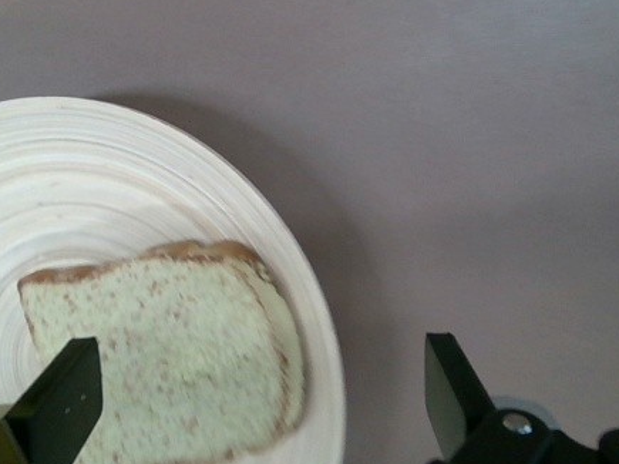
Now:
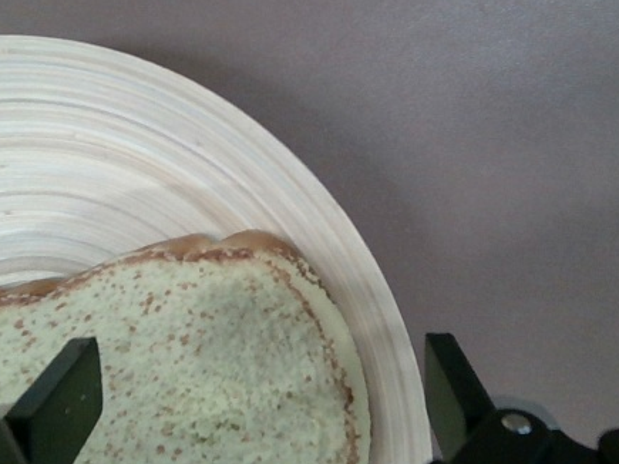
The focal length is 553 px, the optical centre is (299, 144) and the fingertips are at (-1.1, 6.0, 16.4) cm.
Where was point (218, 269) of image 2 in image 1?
[200, 268]
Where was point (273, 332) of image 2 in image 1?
[235, 314]
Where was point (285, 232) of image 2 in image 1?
[249, 242]
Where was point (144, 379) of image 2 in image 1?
[149, 340]
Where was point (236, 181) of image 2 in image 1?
[217, 205]
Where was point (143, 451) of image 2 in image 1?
[148, 389]
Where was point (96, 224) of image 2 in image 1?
[120, 228]
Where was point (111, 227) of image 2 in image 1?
[131, 230]
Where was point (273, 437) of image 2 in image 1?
[234, 386]
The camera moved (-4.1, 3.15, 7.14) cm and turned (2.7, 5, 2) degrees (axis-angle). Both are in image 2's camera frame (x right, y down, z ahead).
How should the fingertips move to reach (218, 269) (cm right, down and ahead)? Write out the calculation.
In image 1: (200, 268)
Lens distortion: small
With the camera's turn undone = (200, 268) rotated by (-2.7, -5, -2) degrees = (153, 303)
Shift in x = 153 - 218 = -65 px
Pixels from centre = 153 - 299 = -146 px
Depth = (focal length · move right - pixels from centre · move ahead) / shift = (553 · (-4.1) - (-146) · 7.14) / (-65) = (-2267.3 - (-1042.44)) / (-65) = -1224.86 / (-65) = 18.8 cm
Right of the camera = (x - centre x) · depth / focal length = (218 - 299) · 18.8 / 553 = -2.8 cm
Down from the camera = (y - centre y) · depth / focal length = (269 - 144) · 18.8 / 553 = 4.2 cm
Offset = (right, down, depth) - fingertips = (-2.8, 4.2, 18.8) - (-1.1, 6.0, 16.4) = (-1.7, -1.8, 2.4) cm
Would closing now pinch that exact spot? no
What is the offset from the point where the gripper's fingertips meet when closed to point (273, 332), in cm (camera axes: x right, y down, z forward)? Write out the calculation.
In image 1: (235, 314)
Lens distortion: small
With the camera's turn undone = (235, 314) rotated by (-2.7, -5, -2) degrees = (191, 349)
Shift in x = 191 - 273 = -82 px
Pixels from centre = 191 - 299 = -108 px
Depth = (focal length · move right - pixels from centre · move ahead) / shift = (553 · (-4.1) - (-108) · 7.14) / (-82) = (-2267.3 - (-771.12)) / (-82) = -1496.18 / (-82) = 18.2 cm
Right of the camera = (x - centre x) · depth / focal length = (273 - 299) · 18.2 / 553 = -0.9 cm
Down from the camera = (y - centre y) · depth / focal length = (332 - 144) · 18.2 / 553 = 6.2 cm
Offset = (right, down, depth) - fingertips = (-0.9, 6.2, 18.2) - (-1.1, 6.0, 16.4) = (0.2, 0.2, 1.8) cm
Would closing now pinch that exact spot? no
